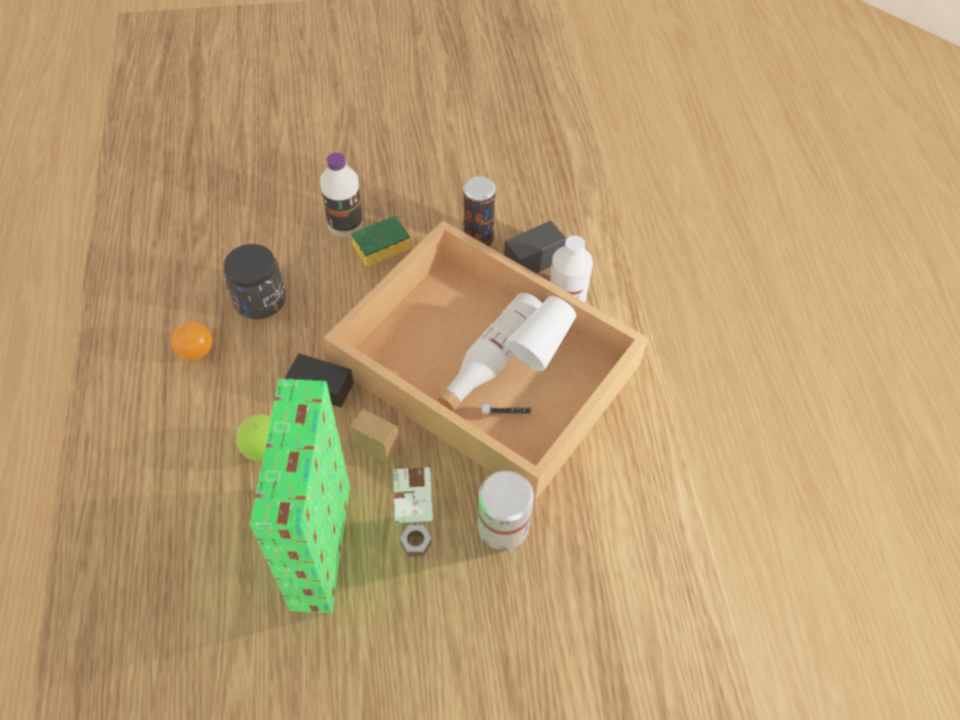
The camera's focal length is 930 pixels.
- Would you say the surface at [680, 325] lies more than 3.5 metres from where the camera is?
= Nope.
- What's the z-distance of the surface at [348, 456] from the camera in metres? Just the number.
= 1.41
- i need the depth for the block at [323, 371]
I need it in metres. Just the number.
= 1.44
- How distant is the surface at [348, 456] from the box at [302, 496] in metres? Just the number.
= 0.36
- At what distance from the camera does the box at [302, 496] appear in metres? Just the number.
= 1.05
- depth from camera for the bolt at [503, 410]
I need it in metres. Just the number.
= 1.44
